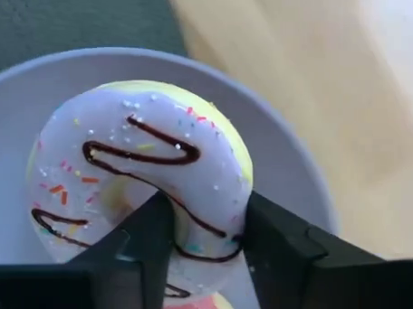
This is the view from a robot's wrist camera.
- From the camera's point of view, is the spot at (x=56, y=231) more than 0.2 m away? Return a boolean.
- False
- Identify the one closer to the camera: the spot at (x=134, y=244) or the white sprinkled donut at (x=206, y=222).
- The spot at (x=134, y=244).
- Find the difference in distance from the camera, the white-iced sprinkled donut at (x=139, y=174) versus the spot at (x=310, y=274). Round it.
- 0.02 m.
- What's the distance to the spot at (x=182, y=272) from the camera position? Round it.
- 0.09 m.
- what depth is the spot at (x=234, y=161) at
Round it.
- 0.08 m.
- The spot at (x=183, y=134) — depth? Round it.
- 0.08 m.
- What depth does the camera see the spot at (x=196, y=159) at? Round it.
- 0.08 m.
